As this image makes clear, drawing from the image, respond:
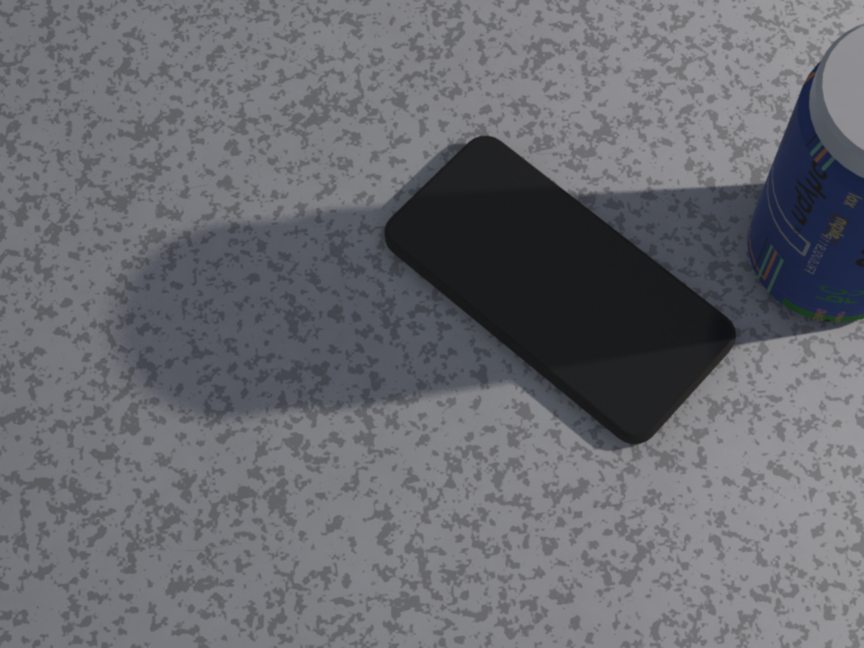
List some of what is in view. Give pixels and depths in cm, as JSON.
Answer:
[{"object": "phone", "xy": [561, 288], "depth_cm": 70.6}]

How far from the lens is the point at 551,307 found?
2.304 feet

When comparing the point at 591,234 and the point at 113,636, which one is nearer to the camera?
the point at 113,636

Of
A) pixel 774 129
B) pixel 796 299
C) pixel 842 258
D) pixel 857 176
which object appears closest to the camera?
pixel 857 176

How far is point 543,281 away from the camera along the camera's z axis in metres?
0.707

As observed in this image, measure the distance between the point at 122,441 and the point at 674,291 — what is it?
0.785 ft

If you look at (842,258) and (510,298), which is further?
(510,298)

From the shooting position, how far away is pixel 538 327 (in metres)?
0.698

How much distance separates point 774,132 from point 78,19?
1.058ft

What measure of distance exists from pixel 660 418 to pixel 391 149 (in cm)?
17.2

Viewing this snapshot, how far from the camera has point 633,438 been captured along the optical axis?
68.0 centimetres

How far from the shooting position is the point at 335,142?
743mm

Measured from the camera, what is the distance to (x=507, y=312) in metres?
0.701

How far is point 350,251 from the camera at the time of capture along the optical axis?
72.2cm

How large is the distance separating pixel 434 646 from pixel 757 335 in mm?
191

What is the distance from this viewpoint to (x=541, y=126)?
74.7cm

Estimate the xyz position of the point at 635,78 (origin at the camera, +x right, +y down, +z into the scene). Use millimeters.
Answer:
(93, -112, 757)

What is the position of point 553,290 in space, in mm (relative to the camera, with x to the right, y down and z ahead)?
(51, -14, 705)
